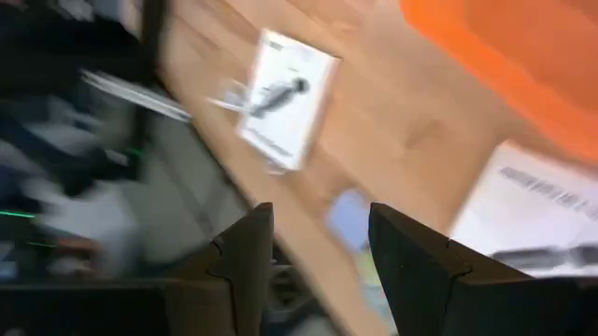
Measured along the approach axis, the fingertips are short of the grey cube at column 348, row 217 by 15.3cm.
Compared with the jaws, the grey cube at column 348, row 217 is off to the right.
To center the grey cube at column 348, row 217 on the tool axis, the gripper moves 3.5cm to the right and 8.6cm down.
